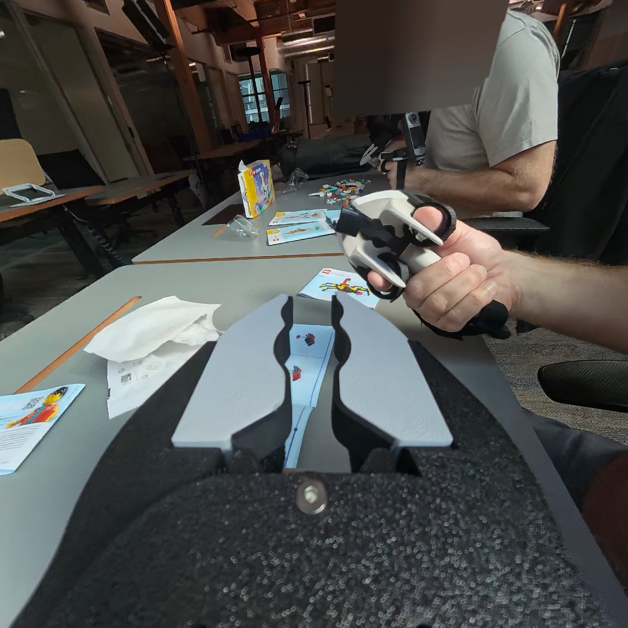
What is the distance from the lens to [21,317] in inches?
78.37

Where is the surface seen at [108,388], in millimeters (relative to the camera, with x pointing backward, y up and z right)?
(-333, -94, -259)

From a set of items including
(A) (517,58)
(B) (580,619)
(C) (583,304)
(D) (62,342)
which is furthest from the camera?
(A) (517,58)

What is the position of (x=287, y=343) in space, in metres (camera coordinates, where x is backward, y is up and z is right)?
(-0.104, -0.012, -0.010)

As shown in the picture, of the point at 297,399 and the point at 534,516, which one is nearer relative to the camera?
the point at 534,516

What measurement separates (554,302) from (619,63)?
2.944 feet

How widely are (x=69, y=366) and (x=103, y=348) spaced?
0.381 ft

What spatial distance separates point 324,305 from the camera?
1.415 feet

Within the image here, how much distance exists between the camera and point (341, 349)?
0.338 feet

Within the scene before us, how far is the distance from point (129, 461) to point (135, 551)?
2.1 centimetres

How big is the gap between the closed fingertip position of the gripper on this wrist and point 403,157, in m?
0.791

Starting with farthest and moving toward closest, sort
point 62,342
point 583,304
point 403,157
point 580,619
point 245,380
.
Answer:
point 403,157 → point 62,342 → point 583,304 → point 245,380 → point 580,619

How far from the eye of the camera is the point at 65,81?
3.642m

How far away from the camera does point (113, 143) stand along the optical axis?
4334 millimetres

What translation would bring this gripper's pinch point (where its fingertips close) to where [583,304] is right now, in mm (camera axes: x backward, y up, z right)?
(-102, 0, 251)

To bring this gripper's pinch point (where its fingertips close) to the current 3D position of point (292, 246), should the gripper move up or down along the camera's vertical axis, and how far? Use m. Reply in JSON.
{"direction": "up", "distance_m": 0.157}

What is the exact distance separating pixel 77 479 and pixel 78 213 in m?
2.077

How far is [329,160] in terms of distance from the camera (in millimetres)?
1258

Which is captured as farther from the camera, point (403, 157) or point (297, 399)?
point (403, 157)

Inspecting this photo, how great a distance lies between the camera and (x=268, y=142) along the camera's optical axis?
4.703m

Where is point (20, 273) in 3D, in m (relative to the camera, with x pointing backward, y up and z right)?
(-2.782, 0.423, -3.099)

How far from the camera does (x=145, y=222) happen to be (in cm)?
357.5

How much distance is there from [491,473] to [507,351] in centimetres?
144.0

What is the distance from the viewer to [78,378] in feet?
1.161

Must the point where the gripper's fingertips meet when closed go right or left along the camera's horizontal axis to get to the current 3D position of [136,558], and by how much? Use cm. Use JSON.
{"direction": "left", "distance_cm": 2.8}

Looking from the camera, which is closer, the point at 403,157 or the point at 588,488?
the point at 588,488

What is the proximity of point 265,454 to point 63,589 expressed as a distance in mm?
41
